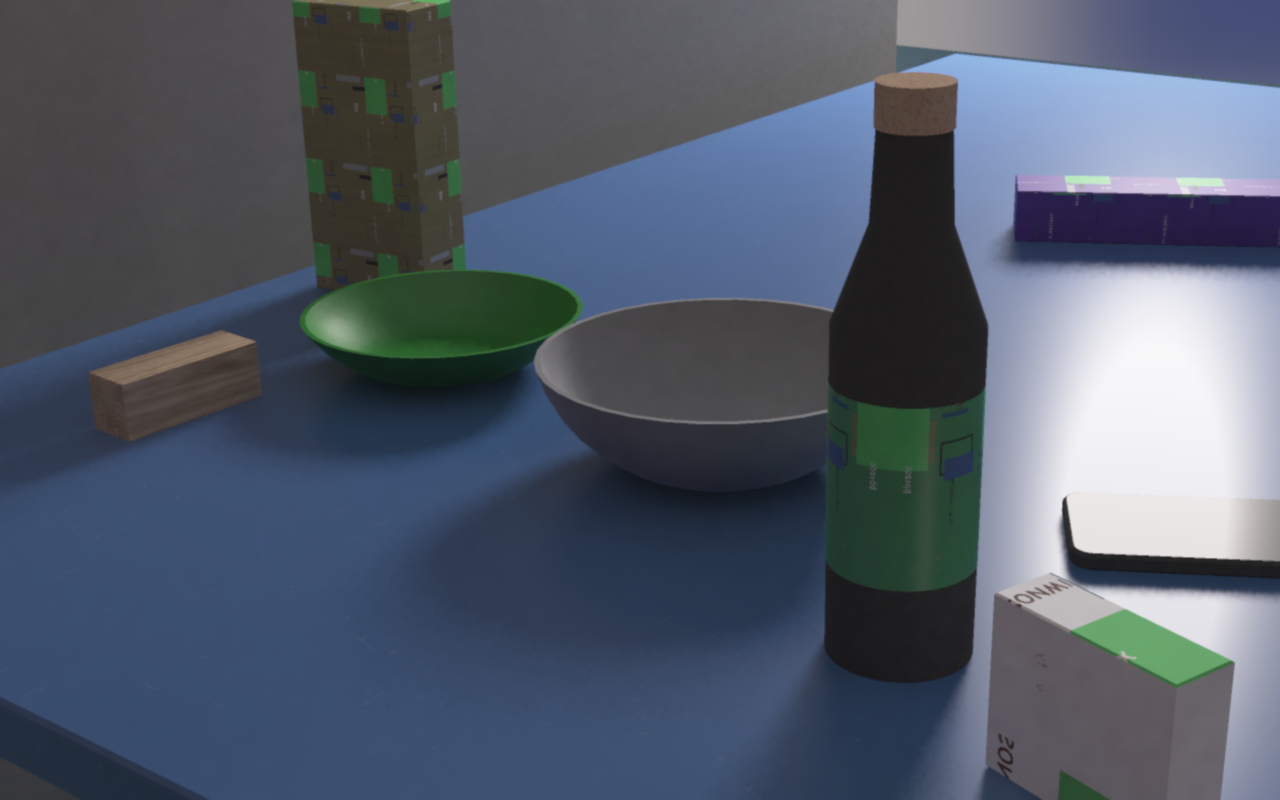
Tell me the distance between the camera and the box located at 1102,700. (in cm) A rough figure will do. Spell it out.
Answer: sixty-one centimetres
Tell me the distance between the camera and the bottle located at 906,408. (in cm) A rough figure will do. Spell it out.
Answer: sixty-eight centimetres
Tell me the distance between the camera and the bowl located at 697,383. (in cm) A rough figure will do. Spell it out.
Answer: ninety-nine centimetres
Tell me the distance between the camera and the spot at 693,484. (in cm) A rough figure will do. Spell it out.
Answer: eighty-seven centimetres
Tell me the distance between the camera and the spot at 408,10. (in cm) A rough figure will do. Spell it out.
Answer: one hundred eleven centimetres
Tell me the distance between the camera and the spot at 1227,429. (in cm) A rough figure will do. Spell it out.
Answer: ninety-six centimetres
